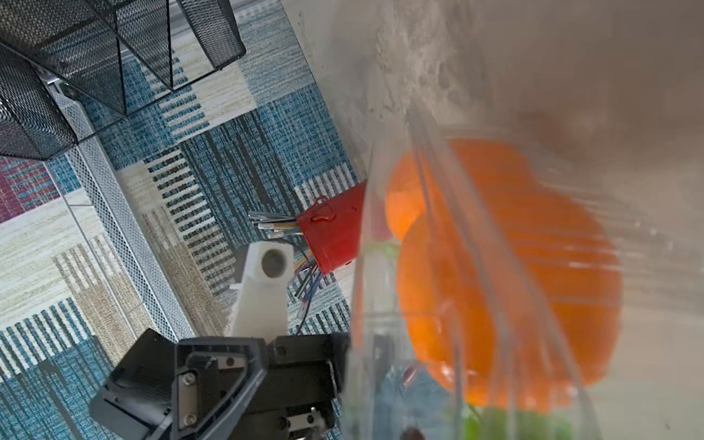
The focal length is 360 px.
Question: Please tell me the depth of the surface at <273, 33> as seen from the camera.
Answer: 64.6 centimetres

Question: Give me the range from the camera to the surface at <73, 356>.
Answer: 60.3 centimetres

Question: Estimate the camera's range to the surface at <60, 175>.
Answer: 59.4 centimetres

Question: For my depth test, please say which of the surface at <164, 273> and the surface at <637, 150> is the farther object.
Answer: the surface at <164, 273>

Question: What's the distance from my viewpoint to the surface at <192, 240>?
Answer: 63.3 centimetres

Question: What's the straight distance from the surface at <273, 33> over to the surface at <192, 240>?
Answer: 36.4 centimetres

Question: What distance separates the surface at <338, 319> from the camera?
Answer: 67.9 centimetres

